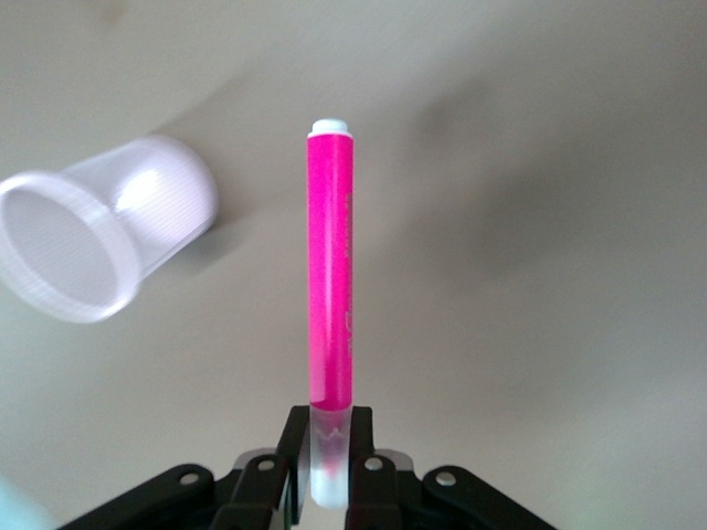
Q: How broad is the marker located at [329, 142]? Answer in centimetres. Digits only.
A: 1.4
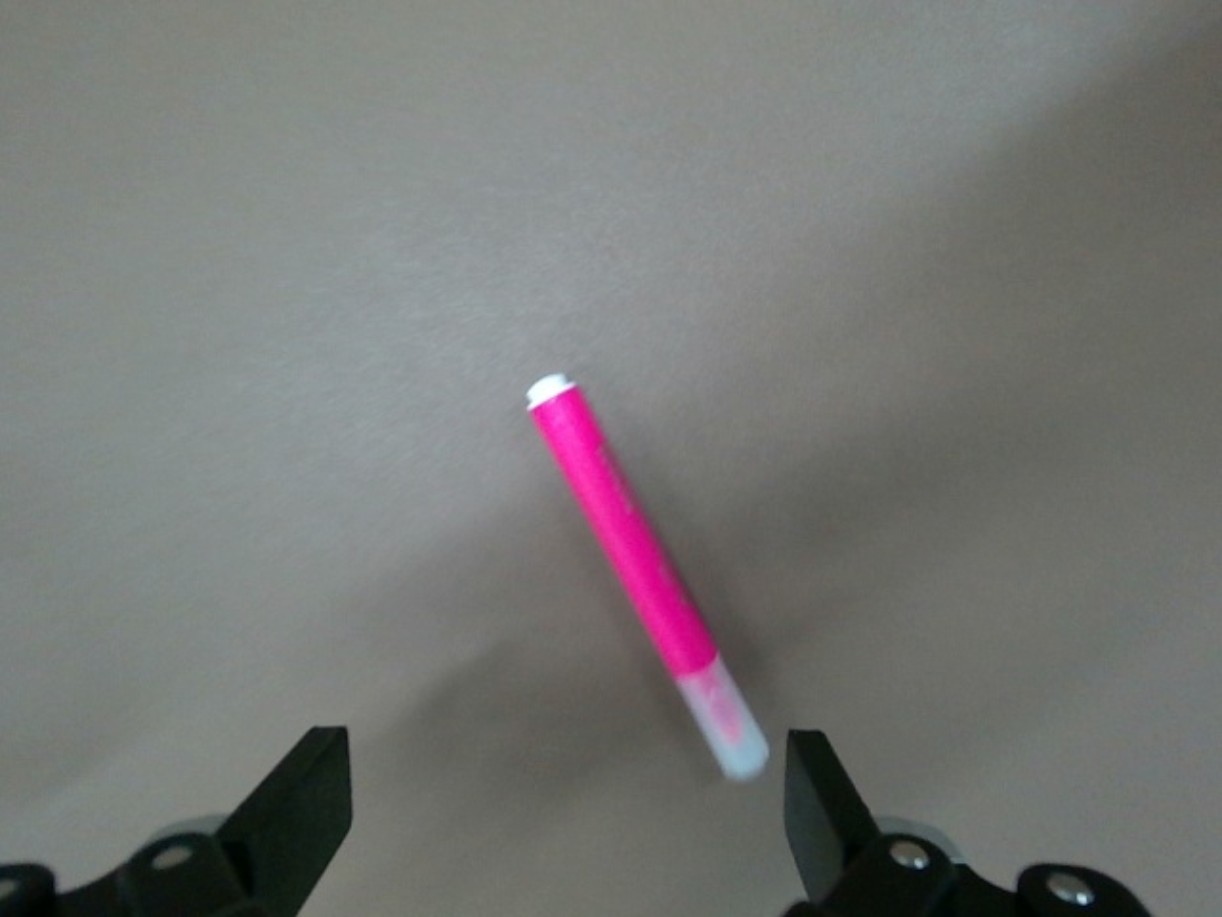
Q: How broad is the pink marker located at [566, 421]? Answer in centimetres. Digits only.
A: 1.4
